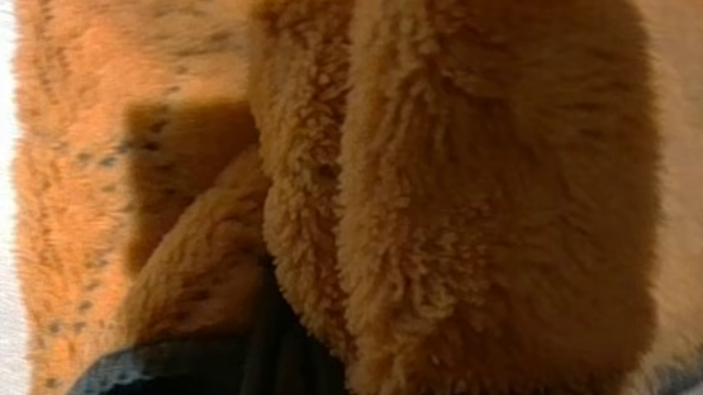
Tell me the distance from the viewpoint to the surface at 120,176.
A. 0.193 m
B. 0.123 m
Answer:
B
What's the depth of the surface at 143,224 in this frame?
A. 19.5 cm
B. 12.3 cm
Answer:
B
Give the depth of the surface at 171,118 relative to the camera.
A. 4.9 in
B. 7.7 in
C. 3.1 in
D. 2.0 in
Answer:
A
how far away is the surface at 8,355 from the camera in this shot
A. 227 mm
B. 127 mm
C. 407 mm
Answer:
B
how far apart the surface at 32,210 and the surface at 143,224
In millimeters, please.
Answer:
18 mm.
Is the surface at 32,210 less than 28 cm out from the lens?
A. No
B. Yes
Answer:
B
